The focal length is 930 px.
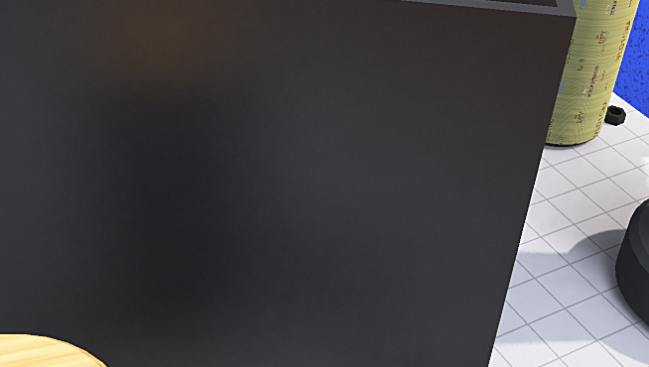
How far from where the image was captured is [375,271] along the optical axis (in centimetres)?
30.9

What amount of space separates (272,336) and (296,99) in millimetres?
102

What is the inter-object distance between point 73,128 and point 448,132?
0.366 feet

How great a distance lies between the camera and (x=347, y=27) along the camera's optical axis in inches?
9.97

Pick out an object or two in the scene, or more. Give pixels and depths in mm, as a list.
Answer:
- nut (614, 115): 599 mm

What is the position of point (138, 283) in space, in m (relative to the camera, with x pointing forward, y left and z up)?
(0.321, 0.064, -0.034)

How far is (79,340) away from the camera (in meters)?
0.34

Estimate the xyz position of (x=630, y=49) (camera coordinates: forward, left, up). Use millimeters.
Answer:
(2002, -666, 293)

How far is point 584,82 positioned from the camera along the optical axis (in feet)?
1.79

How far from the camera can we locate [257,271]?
12.33 inches

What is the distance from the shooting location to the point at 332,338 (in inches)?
13.03

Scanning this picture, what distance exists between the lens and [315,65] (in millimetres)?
262

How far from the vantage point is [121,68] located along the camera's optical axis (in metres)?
0.27
